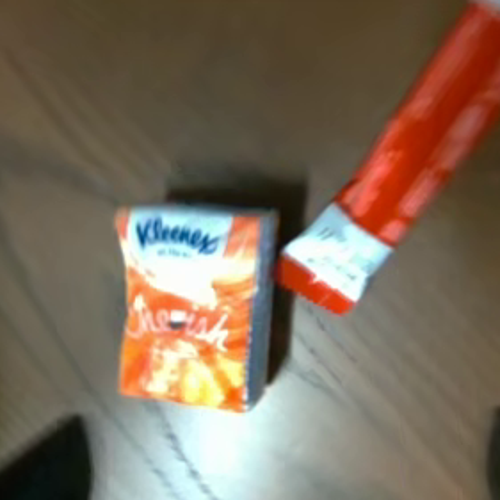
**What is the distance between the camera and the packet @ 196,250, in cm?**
19.5 cm.

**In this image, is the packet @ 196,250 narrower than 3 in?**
Yes.

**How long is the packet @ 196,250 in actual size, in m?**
0.070 m.

